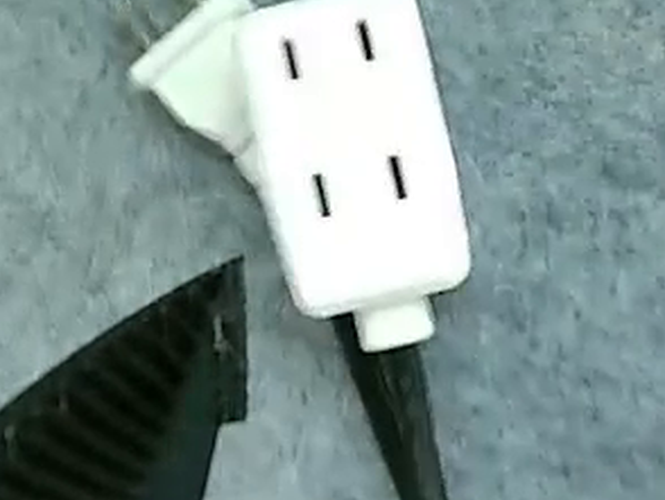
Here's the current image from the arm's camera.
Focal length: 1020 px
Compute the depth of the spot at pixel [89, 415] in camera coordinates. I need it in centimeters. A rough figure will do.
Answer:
10
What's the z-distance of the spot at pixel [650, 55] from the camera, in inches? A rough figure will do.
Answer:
6
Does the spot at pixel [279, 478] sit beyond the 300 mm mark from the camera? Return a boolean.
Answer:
False
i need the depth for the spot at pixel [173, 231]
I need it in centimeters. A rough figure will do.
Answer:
19
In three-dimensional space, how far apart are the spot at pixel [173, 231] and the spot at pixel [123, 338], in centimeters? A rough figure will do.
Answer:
8
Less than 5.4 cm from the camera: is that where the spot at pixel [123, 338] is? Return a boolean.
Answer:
False
